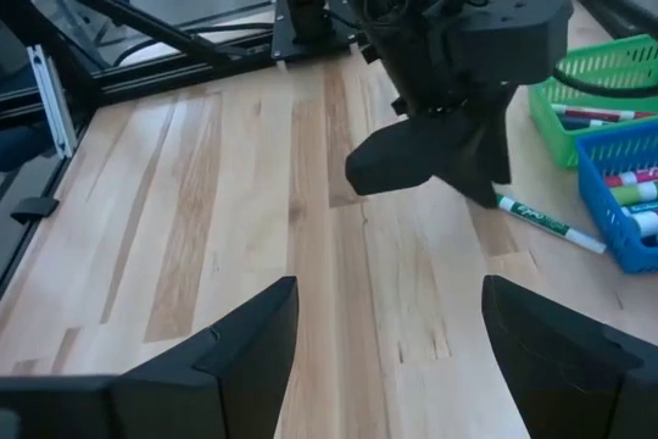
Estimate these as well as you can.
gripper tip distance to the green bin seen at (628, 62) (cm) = 42
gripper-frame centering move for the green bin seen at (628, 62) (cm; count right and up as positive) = [26, 7]
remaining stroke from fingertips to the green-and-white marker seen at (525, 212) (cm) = 23
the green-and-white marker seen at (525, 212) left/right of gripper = right
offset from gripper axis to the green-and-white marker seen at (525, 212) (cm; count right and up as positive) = [14, -6]
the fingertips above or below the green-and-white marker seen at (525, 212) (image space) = below
